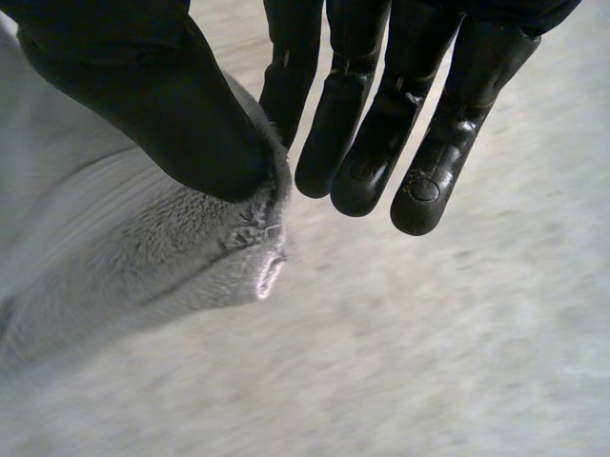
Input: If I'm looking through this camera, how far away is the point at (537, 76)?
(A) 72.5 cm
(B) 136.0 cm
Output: (A) 72.5 cm
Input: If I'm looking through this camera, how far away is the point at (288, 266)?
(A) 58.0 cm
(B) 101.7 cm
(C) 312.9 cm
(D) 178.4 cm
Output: (A) 58.0 cm
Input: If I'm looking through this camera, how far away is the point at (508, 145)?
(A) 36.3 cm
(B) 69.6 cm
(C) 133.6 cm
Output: (B) 69.6 cm
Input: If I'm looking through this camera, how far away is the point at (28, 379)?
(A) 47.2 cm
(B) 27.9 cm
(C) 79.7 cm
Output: (A) 47.2 cm
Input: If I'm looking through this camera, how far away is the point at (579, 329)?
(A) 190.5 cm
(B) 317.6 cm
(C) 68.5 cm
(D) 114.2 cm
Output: (C) 68.5 cm
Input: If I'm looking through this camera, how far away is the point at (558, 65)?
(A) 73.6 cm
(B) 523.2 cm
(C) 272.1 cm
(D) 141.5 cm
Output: (A) 73.6 cm
